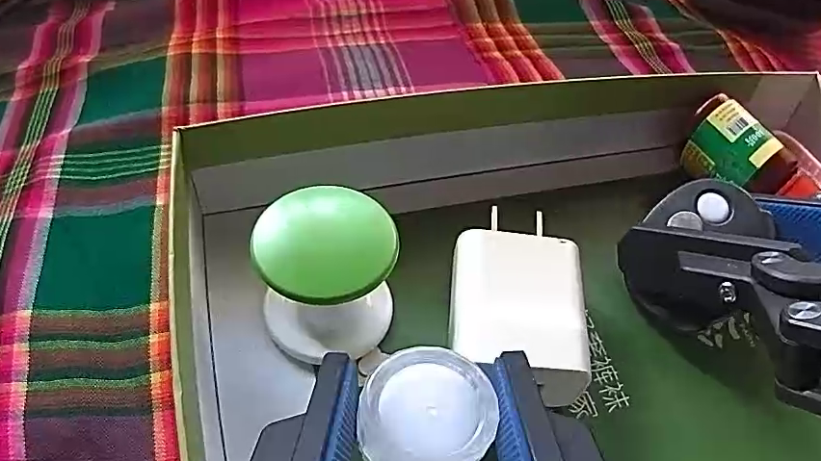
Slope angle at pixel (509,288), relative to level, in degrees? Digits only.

2

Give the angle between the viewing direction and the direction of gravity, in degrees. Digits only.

40

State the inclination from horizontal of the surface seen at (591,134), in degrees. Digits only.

73

